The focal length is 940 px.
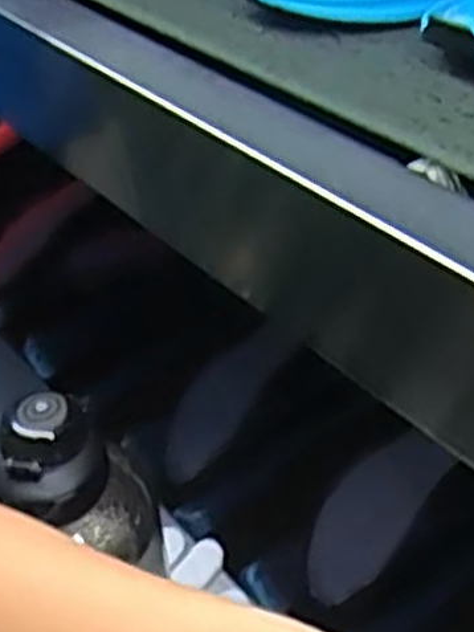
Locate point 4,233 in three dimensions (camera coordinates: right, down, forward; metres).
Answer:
(-0.259, -0.093, 1.066)

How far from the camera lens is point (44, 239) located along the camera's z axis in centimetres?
103.8

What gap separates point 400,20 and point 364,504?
405 mm

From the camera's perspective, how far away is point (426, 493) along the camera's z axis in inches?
29.55

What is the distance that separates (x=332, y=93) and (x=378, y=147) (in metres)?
0.055

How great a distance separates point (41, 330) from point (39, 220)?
0.416 ft

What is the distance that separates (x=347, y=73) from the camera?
484 millimetres

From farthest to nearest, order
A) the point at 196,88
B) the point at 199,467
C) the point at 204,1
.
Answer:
1. the point at 199,467
2. the point at 204,1
3. the point at 196,88

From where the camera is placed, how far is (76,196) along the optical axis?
1030 millimetres

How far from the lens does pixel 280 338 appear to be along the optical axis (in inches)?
33.64

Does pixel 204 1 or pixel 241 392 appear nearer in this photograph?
pixel 204 1

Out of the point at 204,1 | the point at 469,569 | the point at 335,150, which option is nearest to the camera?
the point at 335,150

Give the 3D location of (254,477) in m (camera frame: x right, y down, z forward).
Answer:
(0.017, 0.144, 0.871)

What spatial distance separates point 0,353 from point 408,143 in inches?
24.99

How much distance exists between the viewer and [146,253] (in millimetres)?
961

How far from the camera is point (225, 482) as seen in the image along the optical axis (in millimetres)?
867

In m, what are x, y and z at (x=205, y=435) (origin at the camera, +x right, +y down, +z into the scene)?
(-0.027, 0.105, 0.858)

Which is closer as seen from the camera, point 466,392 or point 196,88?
point 196,88

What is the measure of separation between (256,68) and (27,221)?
61.2 cm

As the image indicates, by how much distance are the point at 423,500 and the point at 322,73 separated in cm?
39.3

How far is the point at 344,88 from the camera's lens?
47.0 cm

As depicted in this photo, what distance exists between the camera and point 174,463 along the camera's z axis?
86.1cm

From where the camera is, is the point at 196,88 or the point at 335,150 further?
the point at 196,88
